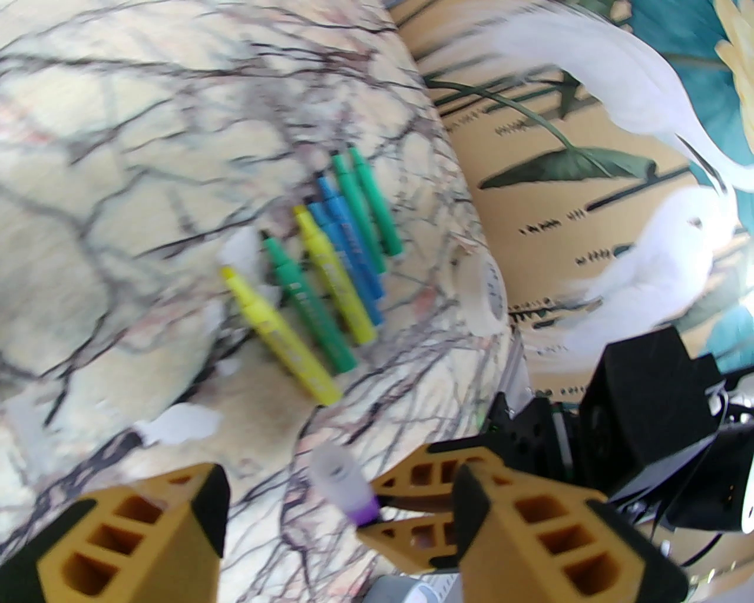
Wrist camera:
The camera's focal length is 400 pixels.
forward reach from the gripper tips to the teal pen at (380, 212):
11.7 inches.
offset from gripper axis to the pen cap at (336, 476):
Right by 0.2 inches; down by 0.7 inches.
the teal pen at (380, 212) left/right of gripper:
Right.
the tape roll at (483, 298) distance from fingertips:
17.3 inches.
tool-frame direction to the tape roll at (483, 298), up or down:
Down.
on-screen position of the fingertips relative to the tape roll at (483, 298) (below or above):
Below.
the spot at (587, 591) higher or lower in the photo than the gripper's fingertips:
Lower.
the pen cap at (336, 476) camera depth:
4.3 inches.
